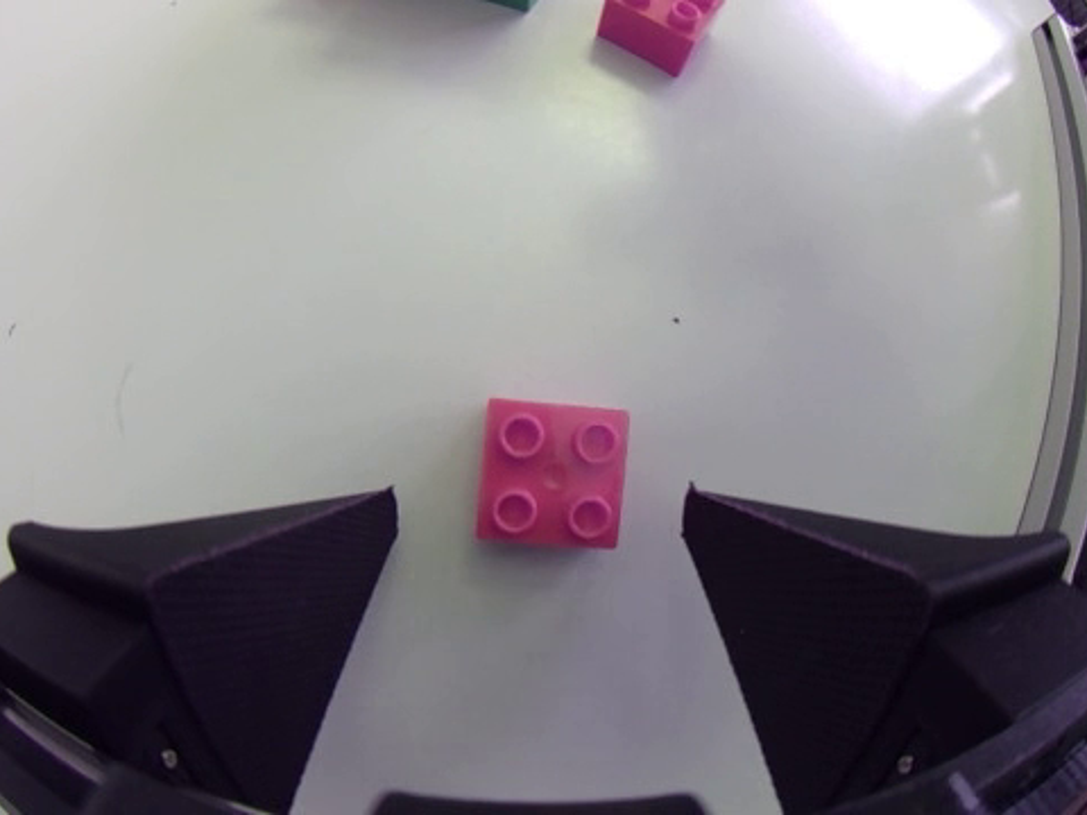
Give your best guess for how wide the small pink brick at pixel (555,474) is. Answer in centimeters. ~3.1 cm
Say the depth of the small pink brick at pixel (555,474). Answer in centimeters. ~10.8 cm
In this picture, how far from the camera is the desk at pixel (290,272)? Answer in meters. ~0.129 m
